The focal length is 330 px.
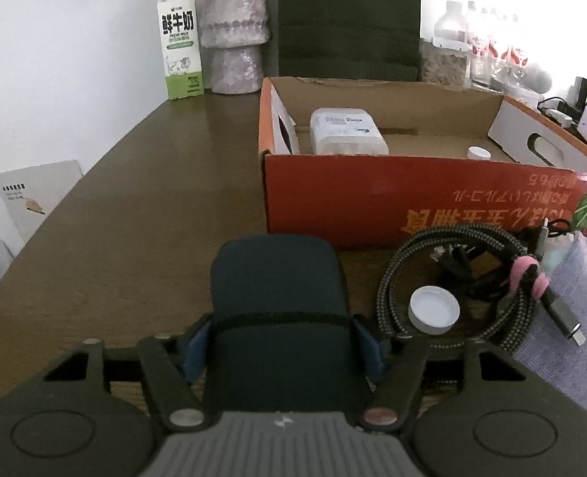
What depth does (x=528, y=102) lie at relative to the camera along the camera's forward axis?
516 mm

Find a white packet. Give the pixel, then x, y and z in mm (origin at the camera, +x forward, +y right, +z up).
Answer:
(347,132), at (282, 49, 95)

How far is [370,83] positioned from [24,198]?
3.597 feet

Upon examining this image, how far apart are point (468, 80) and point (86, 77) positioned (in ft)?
2.83

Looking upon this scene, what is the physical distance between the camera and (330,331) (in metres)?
0.13

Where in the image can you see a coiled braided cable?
(465, 271)

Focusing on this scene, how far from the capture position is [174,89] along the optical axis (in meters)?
0.57

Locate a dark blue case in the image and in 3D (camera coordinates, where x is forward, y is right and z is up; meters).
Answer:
(279, 293), at (0.149, -0.006, -0.025)

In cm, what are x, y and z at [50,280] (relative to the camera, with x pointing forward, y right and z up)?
(20.3, -18.7, -3.3)

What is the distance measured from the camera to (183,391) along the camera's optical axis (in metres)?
0.07

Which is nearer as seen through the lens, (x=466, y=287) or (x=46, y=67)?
(x=466, y=287)

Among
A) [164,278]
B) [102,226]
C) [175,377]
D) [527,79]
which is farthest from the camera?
[527,79]

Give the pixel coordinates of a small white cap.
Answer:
(479, 152)

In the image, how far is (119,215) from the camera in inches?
10.54

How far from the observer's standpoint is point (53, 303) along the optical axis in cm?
18.6

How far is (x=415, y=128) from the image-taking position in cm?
39.4

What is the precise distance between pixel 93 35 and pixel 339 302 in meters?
0.81

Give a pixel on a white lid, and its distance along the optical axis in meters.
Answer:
(434, 309), 0.170 meters

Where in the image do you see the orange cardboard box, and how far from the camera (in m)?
[420,205], 0.197 m

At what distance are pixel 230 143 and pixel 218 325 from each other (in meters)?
0.29

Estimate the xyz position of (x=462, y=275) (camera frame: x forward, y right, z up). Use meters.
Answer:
(0.180, 0.102, -0.022)

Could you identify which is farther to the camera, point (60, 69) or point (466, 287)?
point (60, 69)

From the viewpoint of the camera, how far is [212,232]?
9.71 inches
